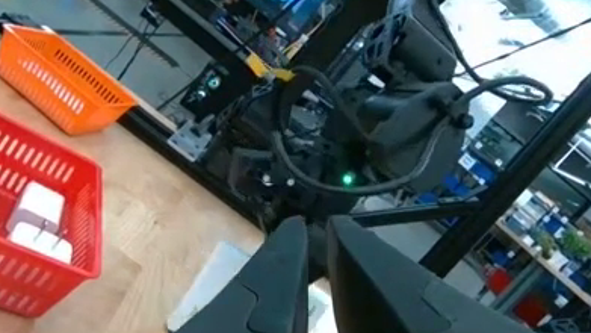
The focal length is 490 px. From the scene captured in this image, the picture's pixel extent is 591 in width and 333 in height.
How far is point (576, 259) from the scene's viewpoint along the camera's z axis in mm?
4064

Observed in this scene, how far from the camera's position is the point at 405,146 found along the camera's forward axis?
34.1cm

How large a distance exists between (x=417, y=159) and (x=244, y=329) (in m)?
0.298

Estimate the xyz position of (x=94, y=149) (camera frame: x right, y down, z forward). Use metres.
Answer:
(-0.240, -0.021, 0.569)

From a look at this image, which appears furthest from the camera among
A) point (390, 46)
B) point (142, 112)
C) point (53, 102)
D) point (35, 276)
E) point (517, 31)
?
point (517, 31)

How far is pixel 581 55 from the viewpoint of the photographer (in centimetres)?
366.9

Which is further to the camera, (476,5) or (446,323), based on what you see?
(476,5)

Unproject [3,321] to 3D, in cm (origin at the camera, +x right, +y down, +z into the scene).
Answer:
(-18.0, 9.6, 29.5)

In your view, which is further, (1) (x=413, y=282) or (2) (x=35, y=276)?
(2) (x=35, y=276)

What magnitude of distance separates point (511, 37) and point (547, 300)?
209.4 centimetres

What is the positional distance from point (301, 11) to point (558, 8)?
3.018 m

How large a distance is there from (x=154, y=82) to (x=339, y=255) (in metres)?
3.529

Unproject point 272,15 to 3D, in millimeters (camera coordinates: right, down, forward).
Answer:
(-75, -486, 1560)

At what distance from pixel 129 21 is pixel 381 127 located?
3.999 meters

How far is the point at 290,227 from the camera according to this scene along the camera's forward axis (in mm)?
99

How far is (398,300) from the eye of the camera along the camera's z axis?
6.9 centimetres

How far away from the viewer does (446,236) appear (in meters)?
0.759

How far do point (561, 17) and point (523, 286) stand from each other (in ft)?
7.019

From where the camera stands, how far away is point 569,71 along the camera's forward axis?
3723 mm

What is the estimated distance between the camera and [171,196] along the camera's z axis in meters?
0.613

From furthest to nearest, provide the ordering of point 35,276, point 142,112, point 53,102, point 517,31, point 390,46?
1. point 517,31
2. point 142,112
3. point 53,102
4. point 390,46
5. point 35,276

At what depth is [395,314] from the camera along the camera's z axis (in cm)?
6.6
